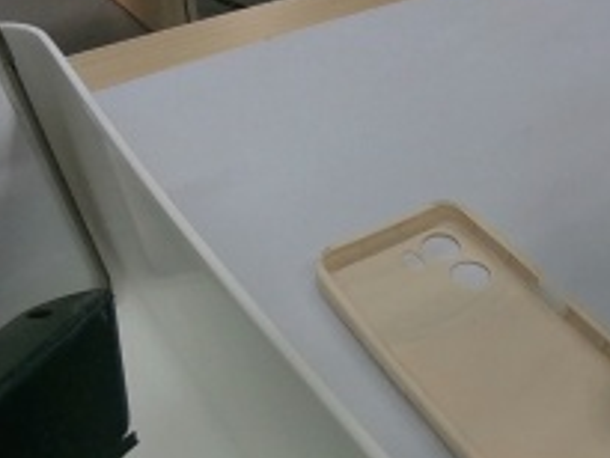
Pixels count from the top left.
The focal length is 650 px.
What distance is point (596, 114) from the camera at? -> ~0.380 m
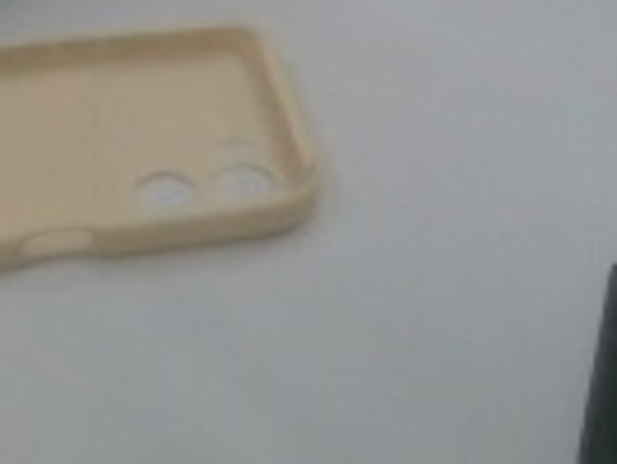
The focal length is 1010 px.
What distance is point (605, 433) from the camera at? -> ~0.103 m
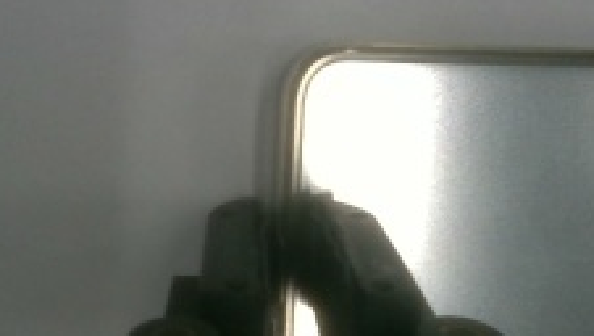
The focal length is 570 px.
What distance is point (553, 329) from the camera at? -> ~0.129 m
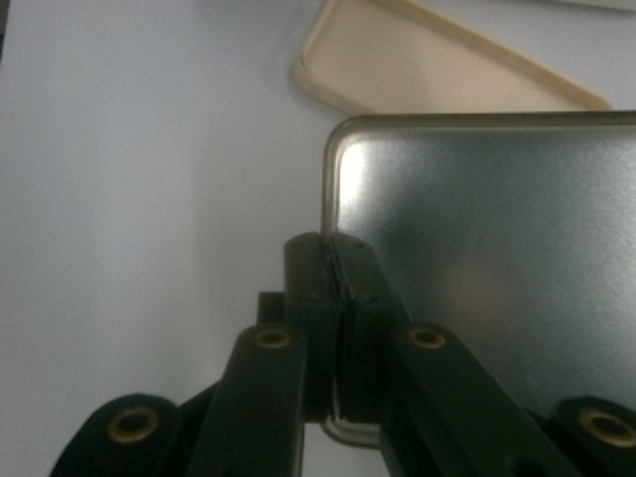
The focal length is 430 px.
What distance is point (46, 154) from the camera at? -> ~0.166 m
